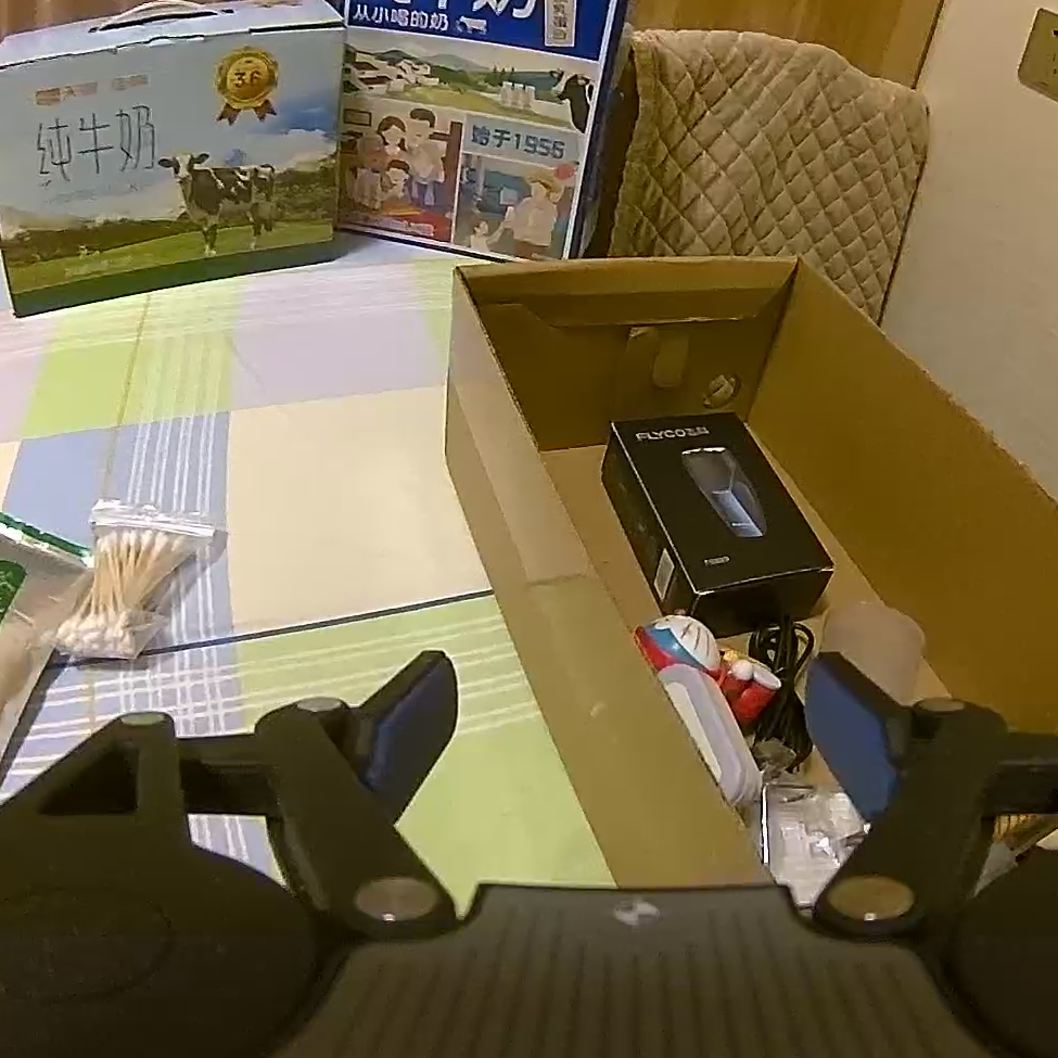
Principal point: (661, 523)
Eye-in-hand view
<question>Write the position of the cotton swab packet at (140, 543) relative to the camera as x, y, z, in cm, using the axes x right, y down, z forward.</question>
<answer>(-25.1, 3.6, 35.8)</answer>
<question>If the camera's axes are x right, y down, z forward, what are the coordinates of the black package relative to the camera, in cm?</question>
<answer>(4.4, 3.8, 39.5)</answer>
